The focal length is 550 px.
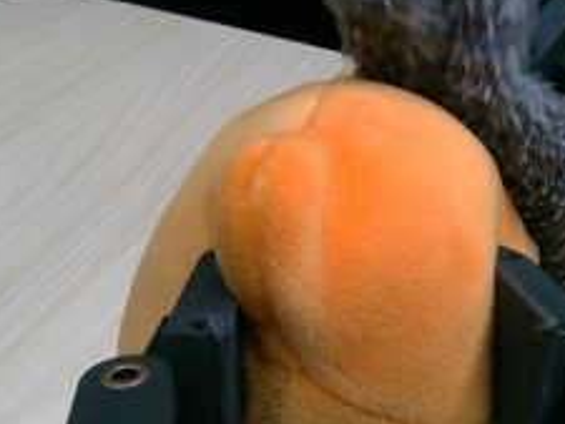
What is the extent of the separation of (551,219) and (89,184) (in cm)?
25.4

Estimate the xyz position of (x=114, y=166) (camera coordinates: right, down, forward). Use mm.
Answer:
(-98, -26, 325)

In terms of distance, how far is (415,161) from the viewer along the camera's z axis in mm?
81

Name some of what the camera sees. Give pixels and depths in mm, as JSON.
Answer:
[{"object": "grey fur", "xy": [543, 181], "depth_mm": 118}, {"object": "orange plush", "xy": [350, 322], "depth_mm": 74}]

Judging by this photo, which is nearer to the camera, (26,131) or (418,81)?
(418,81)

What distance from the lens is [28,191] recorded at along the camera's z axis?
301mm

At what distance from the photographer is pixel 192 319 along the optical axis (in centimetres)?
7.4

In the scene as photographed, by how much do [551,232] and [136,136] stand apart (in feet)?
0.93

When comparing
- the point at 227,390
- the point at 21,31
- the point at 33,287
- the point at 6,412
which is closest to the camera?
the point at 227,390

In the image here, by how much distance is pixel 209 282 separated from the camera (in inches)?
3.34

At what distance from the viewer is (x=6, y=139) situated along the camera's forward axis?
341mm

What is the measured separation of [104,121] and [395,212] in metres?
0.32

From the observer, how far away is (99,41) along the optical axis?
47.1cm

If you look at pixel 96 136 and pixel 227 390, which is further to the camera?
pixel 96 136

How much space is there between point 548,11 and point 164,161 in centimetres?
24.2

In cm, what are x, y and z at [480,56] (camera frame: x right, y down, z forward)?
(4.1, -3.2, 11.3)

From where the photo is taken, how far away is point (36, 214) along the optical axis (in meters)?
0.29

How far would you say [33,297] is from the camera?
0.24 meters
